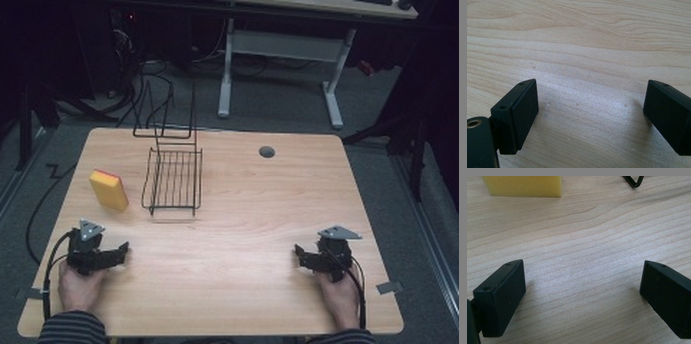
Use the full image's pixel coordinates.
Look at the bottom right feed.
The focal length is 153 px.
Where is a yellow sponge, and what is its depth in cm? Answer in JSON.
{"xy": [523, 186], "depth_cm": 13.6}
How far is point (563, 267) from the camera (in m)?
0.112
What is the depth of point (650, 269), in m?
0.082
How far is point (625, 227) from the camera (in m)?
0.130
